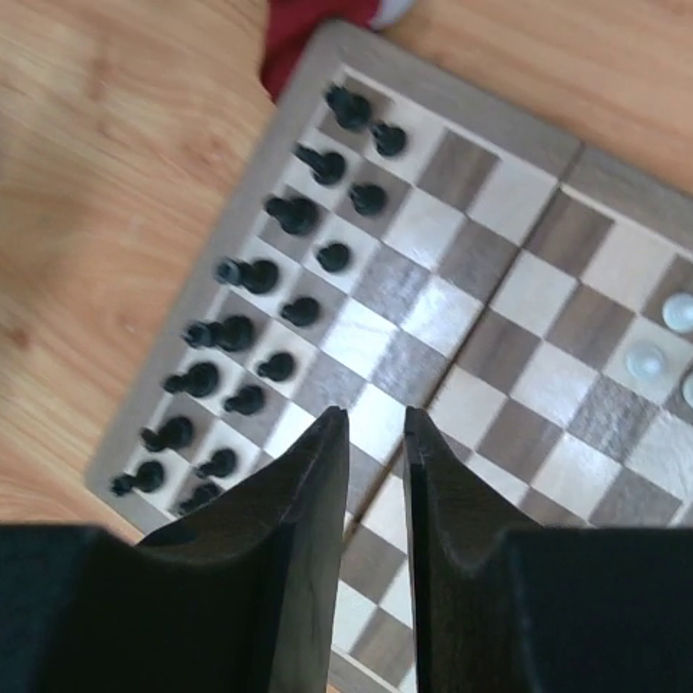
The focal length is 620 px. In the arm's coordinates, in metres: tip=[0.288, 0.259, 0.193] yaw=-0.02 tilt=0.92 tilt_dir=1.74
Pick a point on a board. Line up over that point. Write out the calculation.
Board: at (533, 293)
Where the gripper would land: (462, 393)
Gap right in the image ≈ 0.033 m
Gap up in the image ≈ 0.046 m
Image right, in the arm's axes = (cos(yaw), sin(yaw)) = (cos(-0.02), sin(-0.02)) = (1.000, -0.020)
Image up, in the arm's axes = (-sin(yaw), cos(yaw)) = (0.020, 1.000)
Move = gap right * image right + gap up * image up = 0.033 * (1.000, -0.020) + 0.046 * (0.020, 1.000) = (0.034, 0.045) m
New position = tip + move = (0.288, 0.259) + (0.034, 0.045) = (0.322, 0.304) m
Distance to move = sqrt(0.034^2 + 0.045^2) = 0.056 m
Lined up before the move (within 0.02 m)? 0.056 >= 0.02, so no
